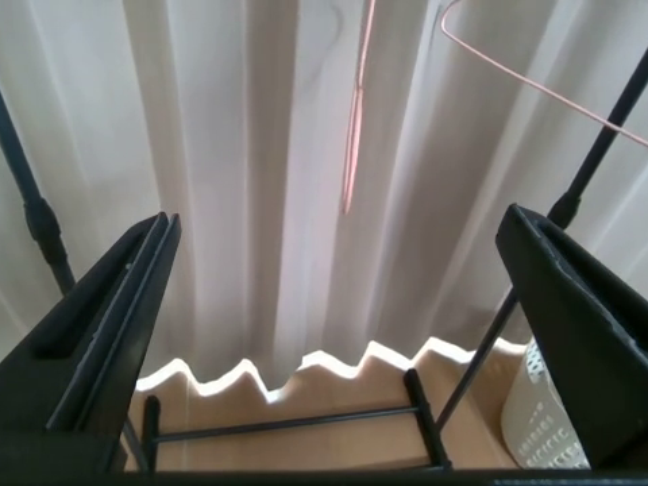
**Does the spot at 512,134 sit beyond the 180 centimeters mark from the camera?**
nope

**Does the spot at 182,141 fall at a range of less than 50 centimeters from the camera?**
nope

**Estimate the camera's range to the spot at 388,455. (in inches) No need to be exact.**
47 inches

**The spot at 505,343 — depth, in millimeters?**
1471 millimeters

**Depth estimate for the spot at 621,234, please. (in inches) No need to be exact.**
45 inches

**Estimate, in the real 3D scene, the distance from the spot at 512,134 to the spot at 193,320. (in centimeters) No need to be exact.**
81 centimeters

